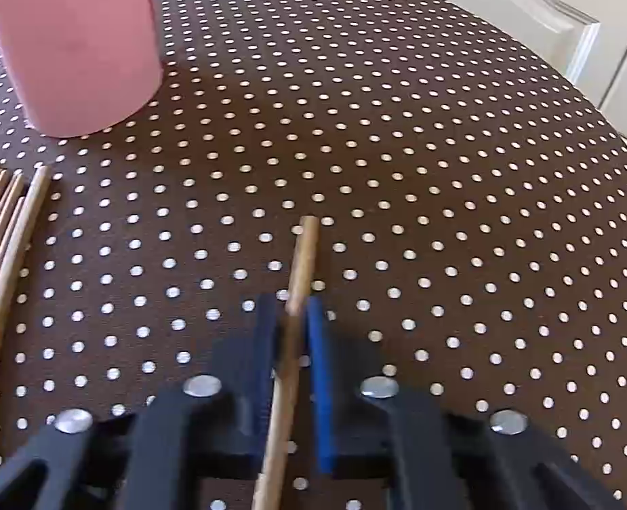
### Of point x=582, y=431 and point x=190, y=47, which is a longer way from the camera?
point x=190, y=47

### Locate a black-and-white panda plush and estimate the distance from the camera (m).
Not in frame

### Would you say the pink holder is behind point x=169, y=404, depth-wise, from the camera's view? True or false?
True

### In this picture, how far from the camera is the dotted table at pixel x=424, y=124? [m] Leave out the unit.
0.192

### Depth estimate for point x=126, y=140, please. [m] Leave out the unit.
0.174

